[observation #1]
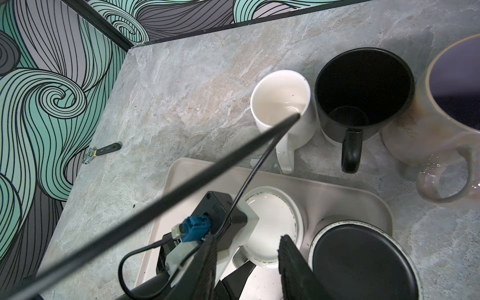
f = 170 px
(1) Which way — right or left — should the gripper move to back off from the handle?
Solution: left
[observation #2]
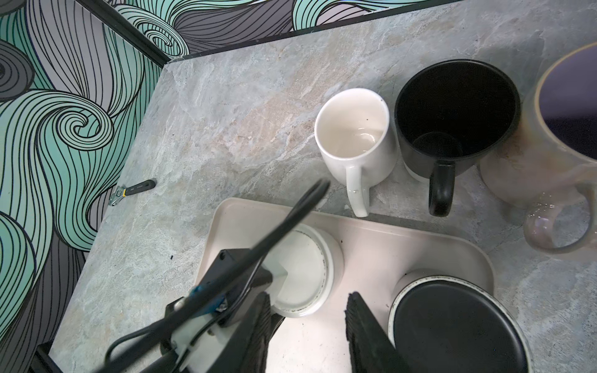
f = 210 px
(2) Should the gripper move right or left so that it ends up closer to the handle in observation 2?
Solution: right
